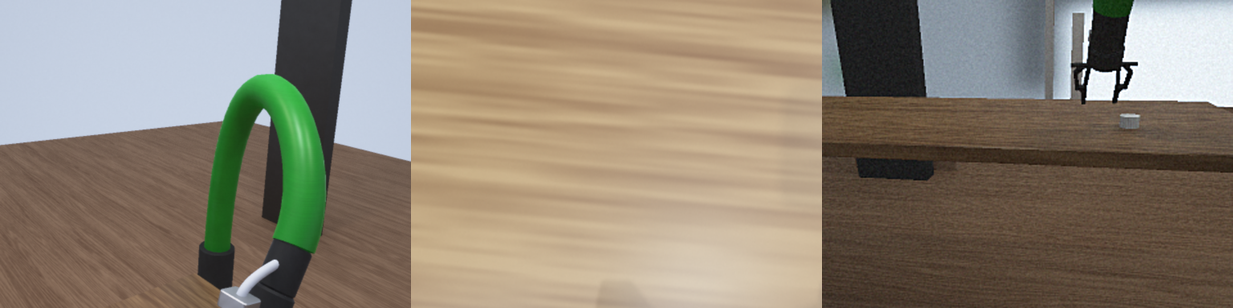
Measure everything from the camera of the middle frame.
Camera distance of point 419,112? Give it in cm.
18.0 cm
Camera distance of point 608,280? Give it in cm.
16.2 cm
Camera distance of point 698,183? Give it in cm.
16.7 cm
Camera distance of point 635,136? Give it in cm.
17.2 cm
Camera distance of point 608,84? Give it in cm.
17.7 cm
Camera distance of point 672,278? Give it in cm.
16.0 cm
